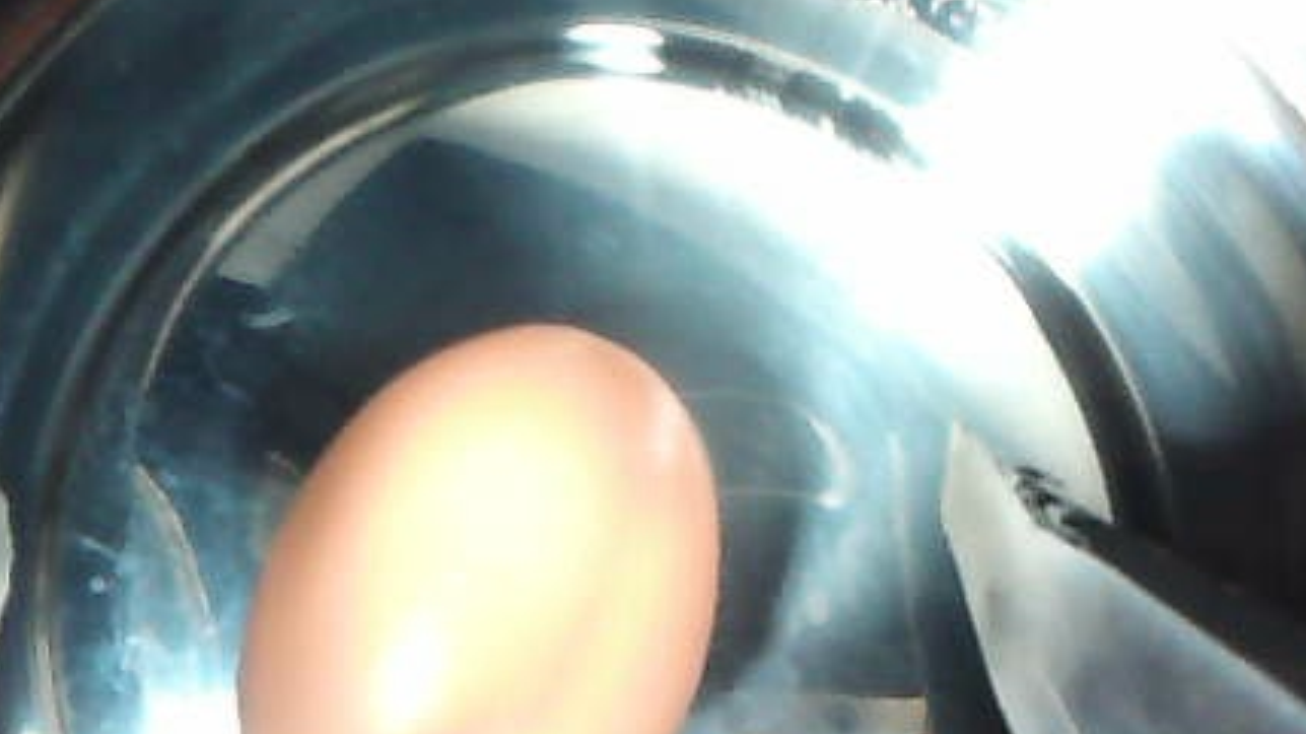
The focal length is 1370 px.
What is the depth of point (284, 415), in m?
0.168
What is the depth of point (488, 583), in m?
0.114
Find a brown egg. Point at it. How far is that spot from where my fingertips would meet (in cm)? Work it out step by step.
Where the fingertips would meet: pixel (489, 492), depth ≈ 13.4 cm
Brown egg: pixel (482, 613), depth ≈ 11.3 cm
Forward = object depth − fingertip depth = 11.3 − 13.4 = -2.1 cm
Right of the fingertips ≈ -0.1 cm
Down from the fingertips ≈ 0.6 cm
Distance = √(forward² + right² + down²) = √((-2.1)² + (-0.1)² + 0.6²) = 2.2 cm
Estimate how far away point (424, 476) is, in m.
0.118
